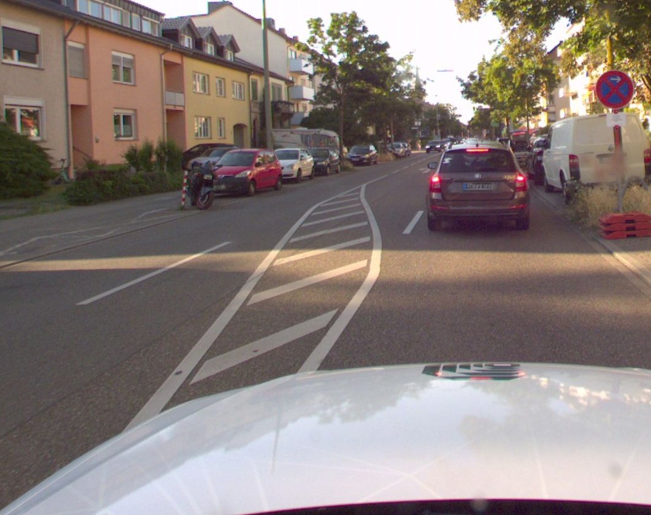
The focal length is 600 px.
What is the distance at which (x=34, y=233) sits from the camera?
1402 centimetres

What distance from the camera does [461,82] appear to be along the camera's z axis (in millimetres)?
57778

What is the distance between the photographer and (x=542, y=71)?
84.2 ft

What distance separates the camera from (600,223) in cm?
875

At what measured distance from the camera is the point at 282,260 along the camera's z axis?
8291 millimetres

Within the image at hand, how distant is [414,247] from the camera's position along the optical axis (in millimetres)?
8668

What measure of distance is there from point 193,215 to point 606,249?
35.4 ft

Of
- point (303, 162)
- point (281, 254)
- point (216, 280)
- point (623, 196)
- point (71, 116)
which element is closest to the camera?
point (216, 280)

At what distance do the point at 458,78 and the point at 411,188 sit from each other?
140 ft

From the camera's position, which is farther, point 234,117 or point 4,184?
point 234,117

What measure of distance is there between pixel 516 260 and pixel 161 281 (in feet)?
14.0

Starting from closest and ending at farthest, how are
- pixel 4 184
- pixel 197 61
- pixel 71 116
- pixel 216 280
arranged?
pixel 216 280 → pixel 4 184 → pixel 71 116 → pixel 197 61

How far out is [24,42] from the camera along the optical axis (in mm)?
27623

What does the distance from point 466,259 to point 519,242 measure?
140 centimetres

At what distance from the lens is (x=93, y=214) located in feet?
56.4

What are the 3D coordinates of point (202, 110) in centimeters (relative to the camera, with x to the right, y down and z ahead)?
(-815, -1007, 4325)

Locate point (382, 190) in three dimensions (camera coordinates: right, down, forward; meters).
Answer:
(1.85, -2.04, 18.82)

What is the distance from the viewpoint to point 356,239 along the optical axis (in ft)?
32.1

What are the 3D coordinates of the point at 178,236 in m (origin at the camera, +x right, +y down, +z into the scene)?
(-2.55, -0.45, 12.05)

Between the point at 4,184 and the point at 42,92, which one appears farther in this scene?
the point at 42,92

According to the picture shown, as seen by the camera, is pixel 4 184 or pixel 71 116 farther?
pixel 71 116

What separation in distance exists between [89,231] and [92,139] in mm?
19948

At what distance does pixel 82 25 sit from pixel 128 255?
25.1 metres
